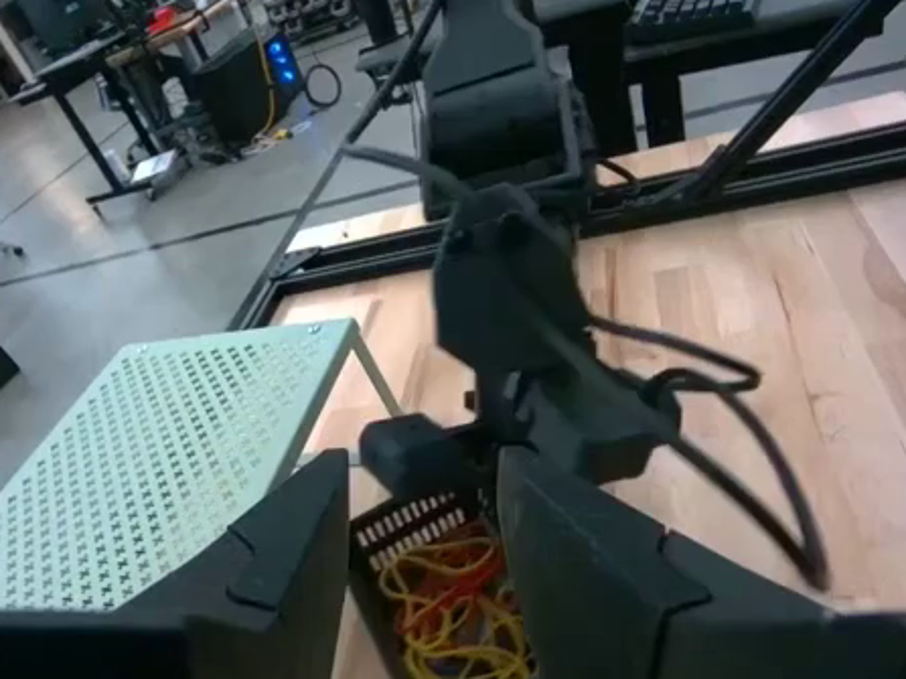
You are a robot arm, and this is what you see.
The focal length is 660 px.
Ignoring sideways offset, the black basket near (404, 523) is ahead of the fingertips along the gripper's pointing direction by 27.8 cm.
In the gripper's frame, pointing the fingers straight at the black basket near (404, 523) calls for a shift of 1.4 cm to the right and 19.9 cm down.
